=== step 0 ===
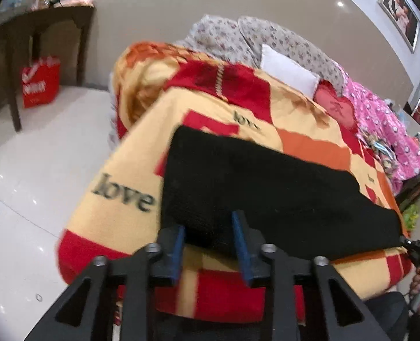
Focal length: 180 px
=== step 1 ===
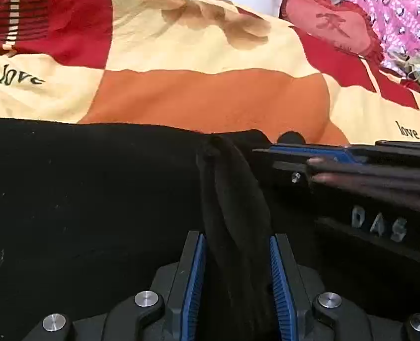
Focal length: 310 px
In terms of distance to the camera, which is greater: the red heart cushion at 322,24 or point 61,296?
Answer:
The red heart cushion at 322,24, by depth.
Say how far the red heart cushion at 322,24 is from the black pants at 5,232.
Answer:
Just about 1.054 metres.
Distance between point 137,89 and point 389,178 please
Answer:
It comes to 0.219 metres.
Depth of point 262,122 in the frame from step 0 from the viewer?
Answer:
Maybe 0.338 metres.
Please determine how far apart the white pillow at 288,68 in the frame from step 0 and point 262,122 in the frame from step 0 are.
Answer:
About 0.762 metres.
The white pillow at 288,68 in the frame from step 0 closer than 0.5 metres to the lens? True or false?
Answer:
False
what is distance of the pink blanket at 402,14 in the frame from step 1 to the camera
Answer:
The depth is 1.084 metres.
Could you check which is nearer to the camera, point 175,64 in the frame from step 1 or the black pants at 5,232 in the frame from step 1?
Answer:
It's the black pants at 5,232 in the frame from step 1.
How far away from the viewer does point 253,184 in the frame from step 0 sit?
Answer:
0.175 metres.
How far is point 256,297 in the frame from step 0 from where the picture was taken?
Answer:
Maybe 0.110 metres.
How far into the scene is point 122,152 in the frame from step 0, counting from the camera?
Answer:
Somewhere near 0.169 metres.
